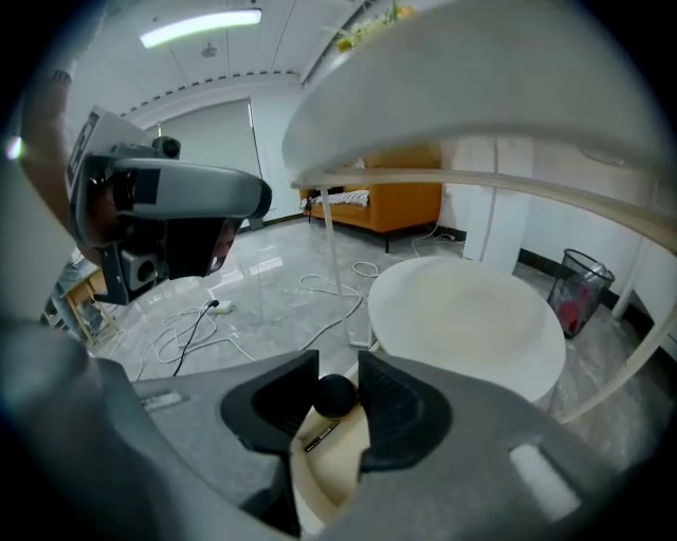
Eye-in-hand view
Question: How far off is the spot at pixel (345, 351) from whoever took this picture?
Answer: By my estimate, the spot at pixel (345, 351) is 44.9 centimeters from the camera.

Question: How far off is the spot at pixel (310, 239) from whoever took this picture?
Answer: By my estimate, the spot at pixel (310, 239) is 159.8 centimeters from the camera.

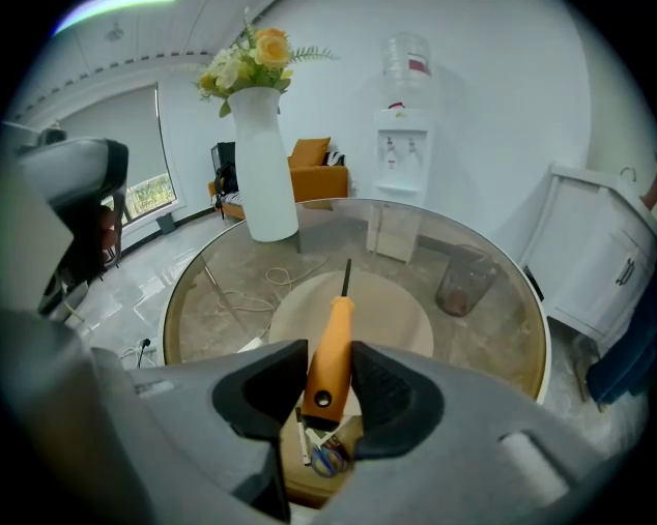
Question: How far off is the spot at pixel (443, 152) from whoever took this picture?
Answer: By my estimate, the spot at pixel (443, 152) is 69.7 centimeters from the camera.

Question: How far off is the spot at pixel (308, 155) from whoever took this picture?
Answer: By my estimate, the spot at pixel (308, 155) is 116.7 centimeters from the camera.

